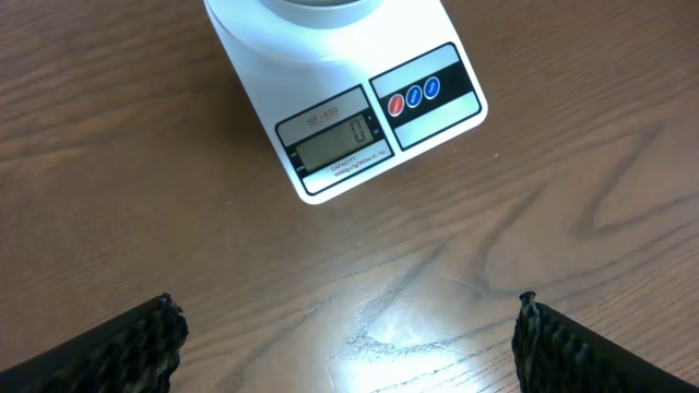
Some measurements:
Tell me the distance from the viewpoint to the surface at (423, 325).
A) 38.4 centimetres
B) 26.2 centimetres
B
Tell me the distance from the viewpoint to the surface at (476, 306).
A) 15.5 centimetres
B) 26.5 centimetres
C) 45.1 centimetres
D) 76.9 centimetres
B
Tell me the distance from the viewpoint to the surface at (121, 111).
A) 98.2 centimetres
B) 50.3 centimetres
C) 25.7 centimetres
C
Tell me the distance from the viewpoint to the surface at (492, 301).
A) 26.5 centimetres
B) 18.3 centimetres
C) 12.7 centimetres
D) 38.3 centimetres
A
Tell me the distance from the viewpoint to the surface at (85, 270).
A) 25.1 centimetres
B) 37.6 centimetres
A
Tell me the distance from the viewpoint to the surface at (1, 140).
A) 99.0 centimetres
B) 25.2 centimetres
C) 49.9 centimetres
B
I want to know how far the surface at (619, 19) is from the camera.
A) 28.2 centimetres
B) 103.4 centimetres
C) 198.0 centimetres
D) 54.0 centimetres
A
What distance is there between the surface at (85, 270) and the surface at (423, 325)?
A) 13.9 centimetres
B) 24.7 centimetres
C) 43.7 centimetres
D) 7.9 centimetres
B
